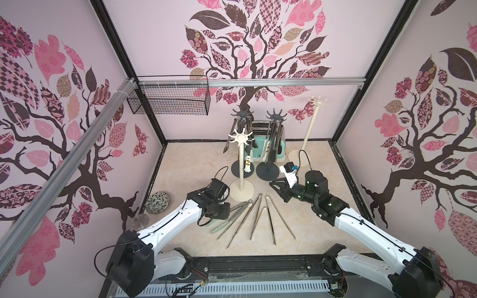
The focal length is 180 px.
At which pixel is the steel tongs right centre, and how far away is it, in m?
(267, 197), 0.966 m
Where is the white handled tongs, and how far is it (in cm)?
(250, 158), 73.7 cm
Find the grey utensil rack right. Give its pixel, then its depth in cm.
(269, 171), 107.1 cm
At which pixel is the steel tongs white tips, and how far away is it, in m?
(265, 153), 0.861 m
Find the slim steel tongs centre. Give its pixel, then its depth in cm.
(256, 213), 89.5 cm
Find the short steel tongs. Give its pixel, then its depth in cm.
(265, 207), 92.7 cm
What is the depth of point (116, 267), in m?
0.420
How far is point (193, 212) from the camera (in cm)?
53.7
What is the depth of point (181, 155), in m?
1.164
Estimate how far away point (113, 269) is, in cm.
42.0
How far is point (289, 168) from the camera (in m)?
0.650
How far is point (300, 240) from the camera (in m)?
0.830
